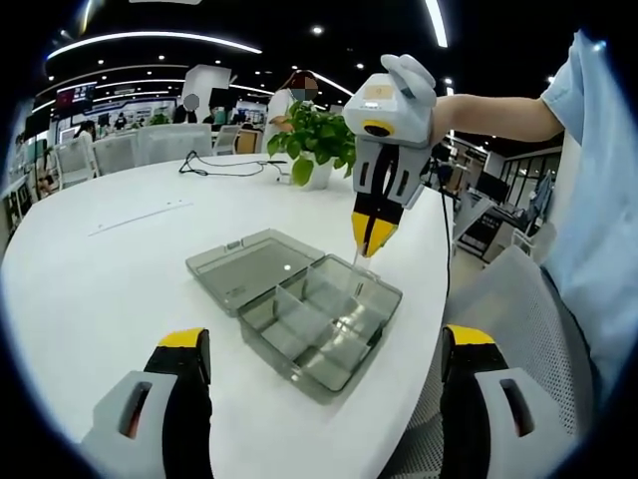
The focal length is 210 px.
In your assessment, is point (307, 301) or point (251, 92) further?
point (251, 92)

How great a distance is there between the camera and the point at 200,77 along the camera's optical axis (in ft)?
10.887

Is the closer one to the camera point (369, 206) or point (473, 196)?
point (369, 206)

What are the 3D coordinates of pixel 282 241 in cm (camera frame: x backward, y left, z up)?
(-33.1, 6.6, -0.6)

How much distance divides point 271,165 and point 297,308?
904 millimetres

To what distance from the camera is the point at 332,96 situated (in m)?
4.817

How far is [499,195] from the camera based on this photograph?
2.409 m

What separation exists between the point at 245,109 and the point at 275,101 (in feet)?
14.980

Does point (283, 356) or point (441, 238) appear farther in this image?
point (441, 238)

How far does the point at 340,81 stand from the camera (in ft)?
13.927

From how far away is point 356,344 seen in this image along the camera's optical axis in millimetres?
163

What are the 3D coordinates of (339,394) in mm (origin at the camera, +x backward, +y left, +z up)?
(-160, -14, -149)

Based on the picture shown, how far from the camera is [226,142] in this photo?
2.474 metres

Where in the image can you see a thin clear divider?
(357, 263)

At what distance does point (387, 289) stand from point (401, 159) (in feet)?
0.513

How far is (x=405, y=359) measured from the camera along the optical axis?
20.6 cm

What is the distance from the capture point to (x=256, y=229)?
401mm

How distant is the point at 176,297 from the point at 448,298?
17.10 inches
